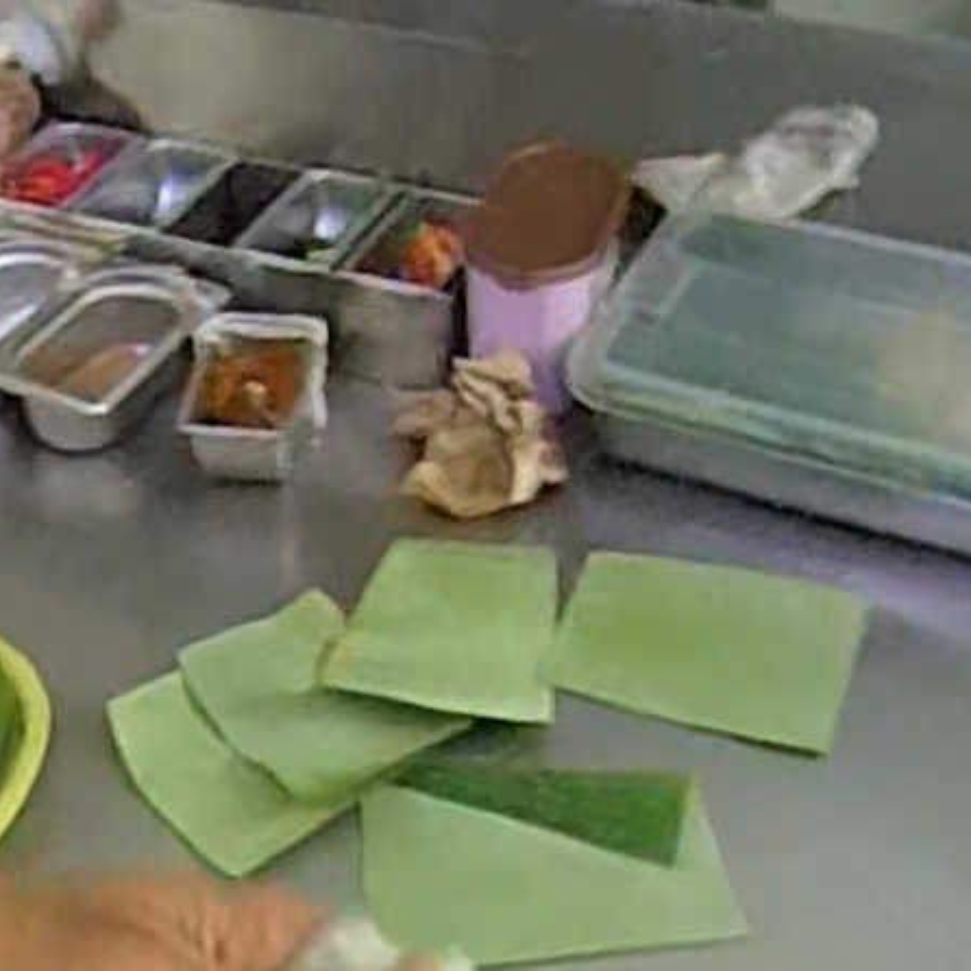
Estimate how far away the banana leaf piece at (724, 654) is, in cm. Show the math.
Edges: (562, 606), (851, 676)
Physical size ≈ 17.7 cm
Size in the image = √((851 - 562)² + (676 - 606)²) = 297 px
Focal length ≈ 1590 px
Depth = focal length · physical size / size in the image = 1590 · 17.7 / 297 = 94.8 cm
